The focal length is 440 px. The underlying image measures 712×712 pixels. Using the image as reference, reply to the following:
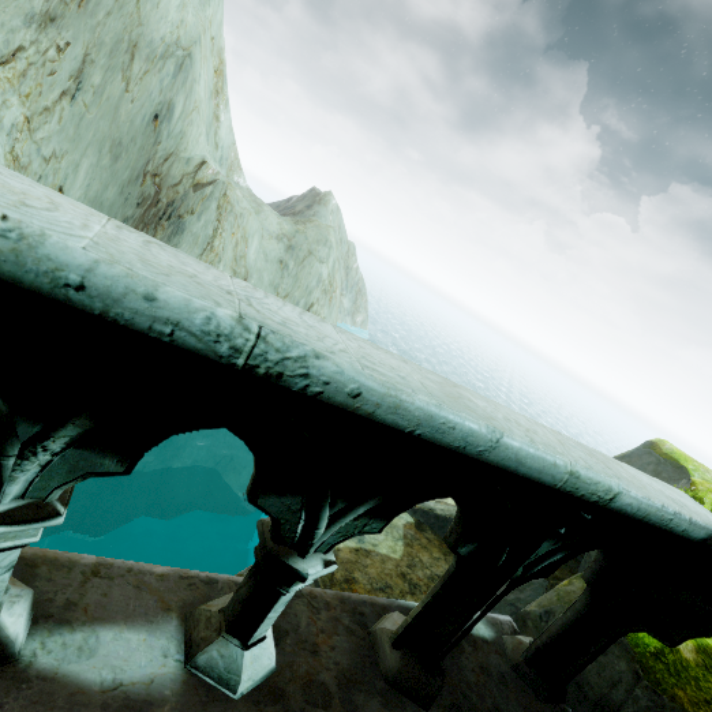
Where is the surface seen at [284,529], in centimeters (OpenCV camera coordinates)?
(-24, 57, 139)

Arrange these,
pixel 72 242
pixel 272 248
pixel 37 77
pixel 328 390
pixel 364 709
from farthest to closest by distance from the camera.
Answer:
pixel 272 248 → pixel 37 77 → pixel 364 709 → pixel 328 390 → pixel 72 242

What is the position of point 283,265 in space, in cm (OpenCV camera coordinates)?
(-395, -477, 2310)

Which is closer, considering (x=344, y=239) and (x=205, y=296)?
(x=205, y=296)

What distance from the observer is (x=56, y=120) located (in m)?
17.2

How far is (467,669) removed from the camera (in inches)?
87.7

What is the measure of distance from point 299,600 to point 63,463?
4.54 ft

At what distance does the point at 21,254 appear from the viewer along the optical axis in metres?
0.69

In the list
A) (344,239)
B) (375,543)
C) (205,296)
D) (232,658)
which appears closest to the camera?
(205,296)

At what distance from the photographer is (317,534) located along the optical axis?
1385 mm

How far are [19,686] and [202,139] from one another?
74.0 ft

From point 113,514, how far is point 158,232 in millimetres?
12374

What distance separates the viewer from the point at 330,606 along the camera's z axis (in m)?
2.07

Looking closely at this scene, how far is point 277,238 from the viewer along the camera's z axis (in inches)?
912

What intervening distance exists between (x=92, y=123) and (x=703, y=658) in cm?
2289

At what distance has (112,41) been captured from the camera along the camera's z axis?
17.5 metres

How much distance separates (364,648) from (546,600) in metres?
1.70

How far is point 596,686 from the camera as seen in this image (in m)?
2.49

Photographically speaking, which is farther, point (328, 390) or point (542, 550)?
point (542, 550)

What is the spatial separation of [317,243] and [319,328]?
2417 centimetres

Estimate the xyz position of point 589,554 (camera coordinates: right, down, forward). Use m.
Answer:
(2.96, 2.54, 5.69)

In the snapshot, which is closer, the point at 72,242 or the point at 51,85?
the point at 72,242

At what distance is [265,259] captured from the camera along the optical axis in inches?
875
